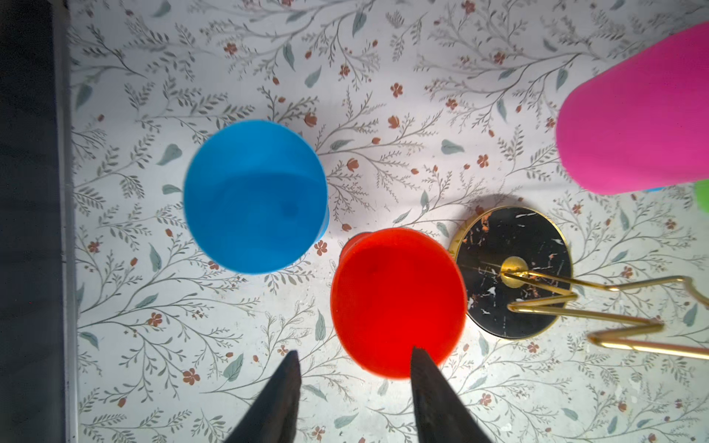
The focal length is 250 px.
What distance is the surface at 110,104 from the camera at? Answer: 30 centimeters
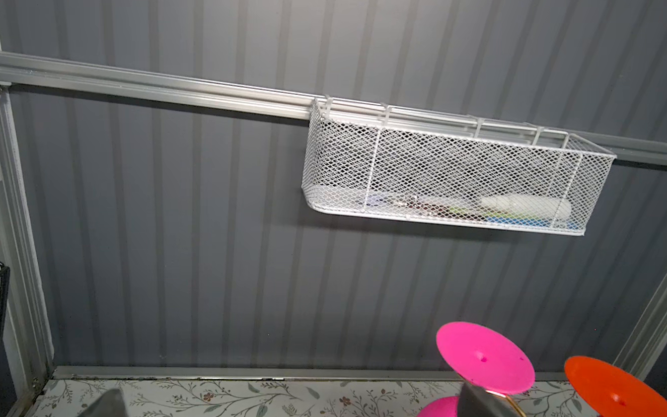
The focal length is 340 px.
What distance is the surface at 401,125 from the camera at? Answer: 51 centimeters
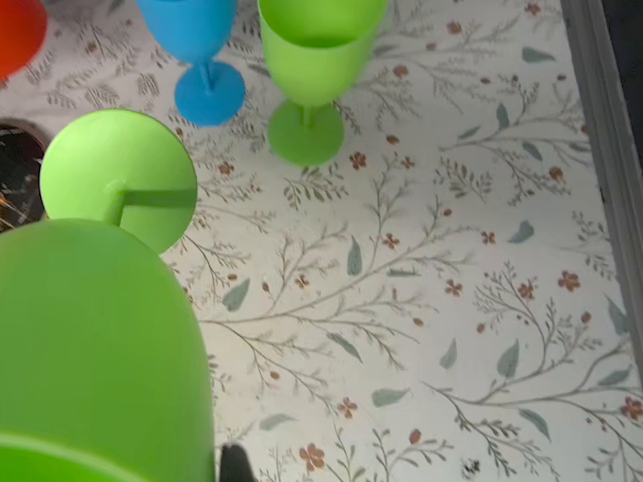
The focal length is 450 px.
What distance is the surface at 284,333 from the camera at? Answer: 40 centimeters
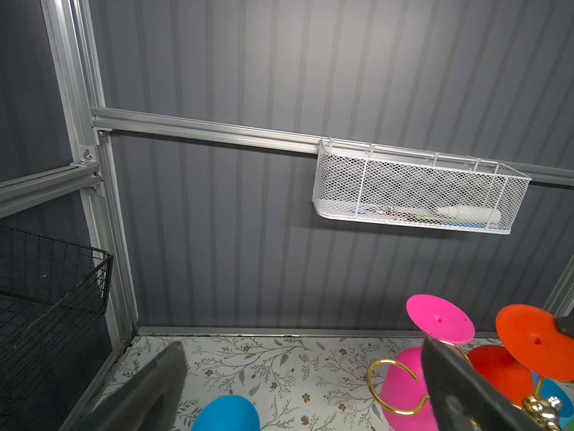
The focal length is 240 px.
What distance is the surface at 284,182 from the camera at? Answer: 53 centimeters
